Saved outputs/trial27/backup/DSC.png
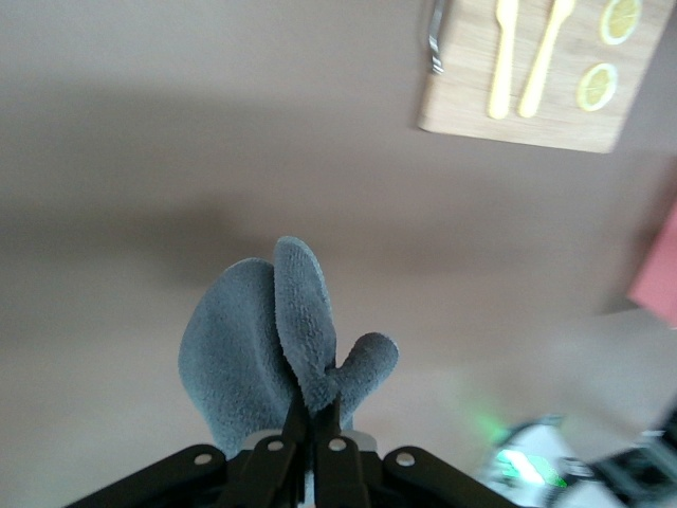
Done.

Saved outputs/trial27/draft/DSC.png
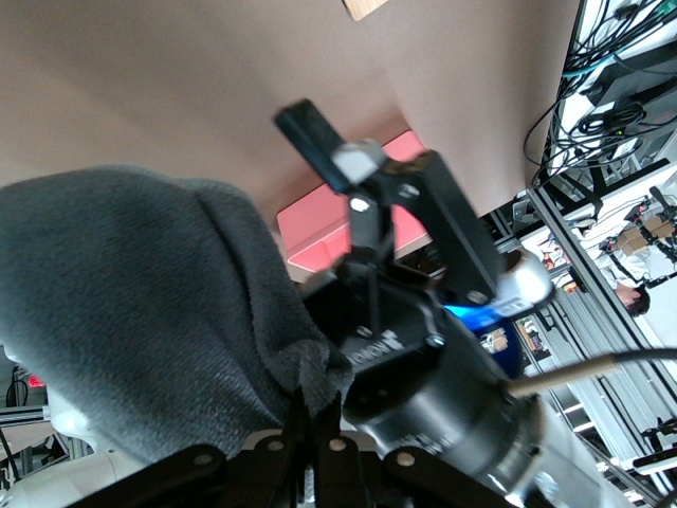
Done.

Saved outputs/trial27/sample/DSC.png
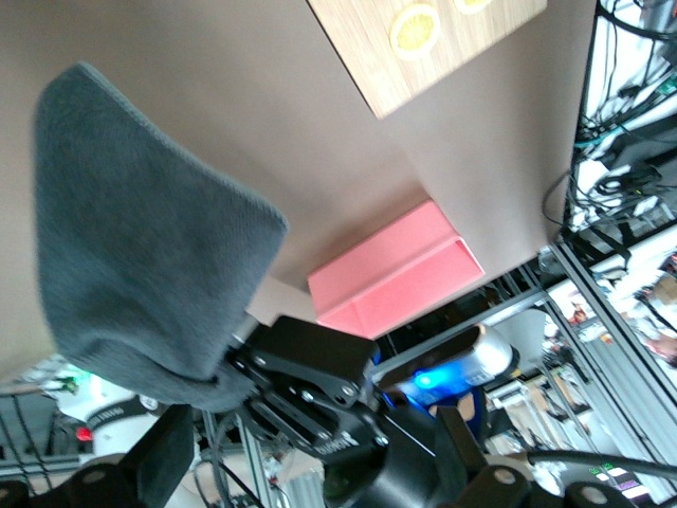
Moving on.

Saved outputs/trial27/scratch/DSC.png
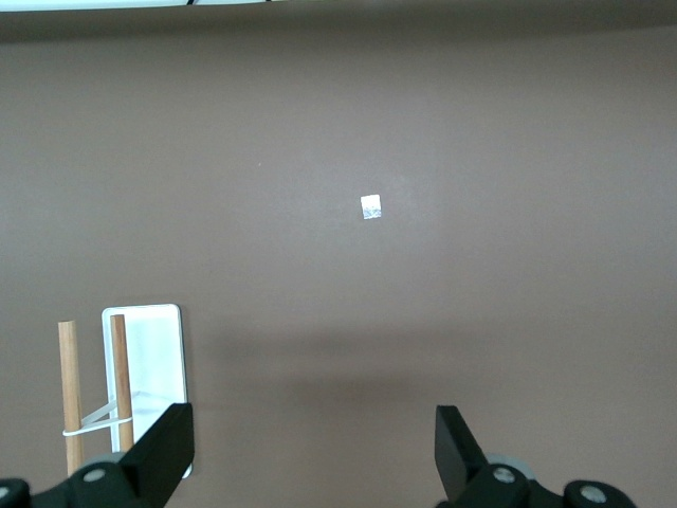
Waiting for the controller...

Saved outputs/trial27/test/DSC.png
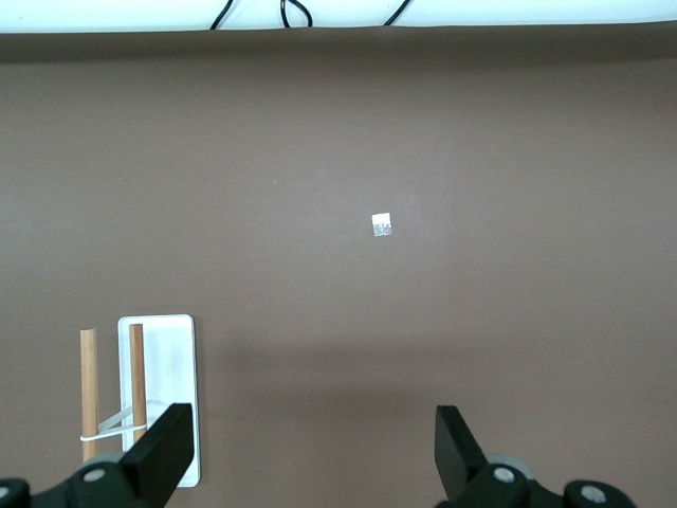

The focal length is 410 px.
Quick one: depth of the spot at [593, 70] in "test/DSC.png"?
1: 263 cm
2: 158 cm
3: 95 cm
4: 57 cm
4
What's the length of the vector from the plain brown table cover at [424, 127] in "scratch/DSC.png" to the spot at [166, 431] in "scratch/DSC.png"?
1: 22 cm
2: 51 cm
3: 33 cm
2
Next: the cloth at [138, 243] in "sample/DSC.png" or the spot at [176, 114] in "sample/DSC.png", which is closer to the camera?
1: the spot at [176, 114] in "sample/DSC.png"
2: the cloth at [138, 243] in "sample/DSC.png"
2
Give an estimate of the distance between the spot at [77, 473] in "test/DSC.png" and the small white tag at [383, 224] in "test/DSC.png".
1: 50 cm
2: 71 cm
1
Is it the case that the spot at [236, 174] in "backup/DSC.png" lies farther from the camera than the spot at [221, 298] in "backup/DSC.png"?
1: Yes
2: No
1
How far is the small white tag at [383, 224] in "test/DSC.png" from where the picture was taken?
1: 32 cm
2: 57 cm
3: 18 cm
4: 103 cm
2
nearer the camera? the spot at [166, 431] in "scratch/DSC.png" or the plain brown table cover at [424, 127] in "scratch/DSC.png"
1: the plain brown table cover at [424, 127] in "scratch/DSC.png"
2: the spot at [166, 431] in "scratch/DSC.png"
2
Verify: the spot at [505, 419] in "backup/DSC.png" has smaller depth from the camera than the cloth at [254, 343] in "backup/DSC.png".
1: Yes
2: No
2
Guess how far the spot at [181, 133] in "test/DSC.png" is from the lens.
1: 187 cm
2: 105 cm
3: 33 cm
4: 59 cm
4
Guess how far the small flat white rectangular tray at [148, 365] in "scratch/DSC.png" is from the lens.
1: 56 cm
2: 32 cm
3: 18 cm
1
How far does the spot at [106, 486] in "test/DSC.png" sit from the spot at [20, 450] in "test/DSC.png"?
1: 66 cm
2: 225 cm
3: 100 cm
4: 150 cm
1
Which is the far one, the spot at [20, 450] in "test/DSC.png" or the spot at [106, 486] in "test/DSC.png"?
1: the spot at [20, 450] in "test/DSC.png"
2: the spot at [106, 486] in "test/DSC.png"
1
